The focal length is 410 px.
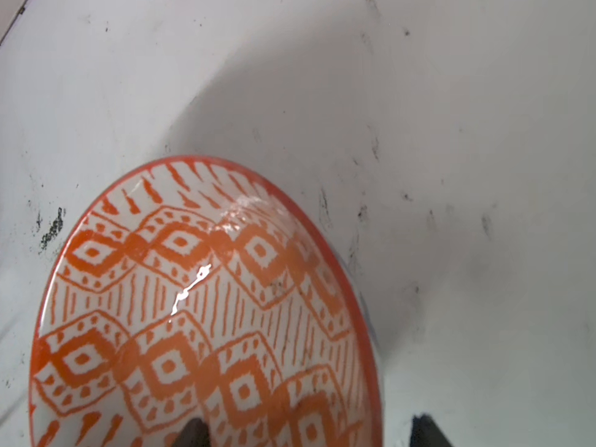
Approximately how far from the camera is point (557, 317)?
0.115m

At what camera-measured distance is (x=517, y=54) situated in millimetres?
124

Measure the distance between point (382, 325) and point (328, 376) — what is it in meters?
0.024

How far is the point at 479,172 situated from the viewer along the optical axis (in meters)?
0.127

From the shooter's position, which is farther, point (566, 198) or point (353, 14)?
point (353, 14)

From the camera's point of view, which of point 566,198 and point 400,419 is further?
point 400,419

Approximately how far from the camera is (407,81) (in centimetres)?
14.1

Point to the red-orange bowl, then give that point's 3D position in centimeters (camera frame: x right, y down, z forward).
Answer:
(194, 310), at (-4.0, 3.1, 16.3)

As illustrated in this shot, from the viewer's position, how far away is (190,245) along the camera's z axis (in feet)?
0.500

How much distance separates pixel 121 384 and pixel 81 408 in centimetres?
1.4

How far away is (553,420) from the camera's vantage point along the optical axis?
11.4 cm

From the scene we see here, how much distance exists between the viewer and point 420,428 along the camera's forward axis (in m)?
0.090

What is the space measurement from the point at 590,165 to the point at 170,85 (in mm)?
174

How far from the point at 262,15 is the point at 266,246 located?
9.7 centimetres

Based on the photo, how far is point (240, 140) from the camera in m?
0.176

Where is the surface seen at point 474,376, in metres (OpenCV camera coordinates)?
(0.053, 0.043, 0.125)

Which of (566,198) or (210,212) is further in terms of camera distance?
(210,212)

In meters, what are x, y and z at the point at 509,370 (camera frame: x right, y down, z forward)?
(0.061, 0.040, 0.120)
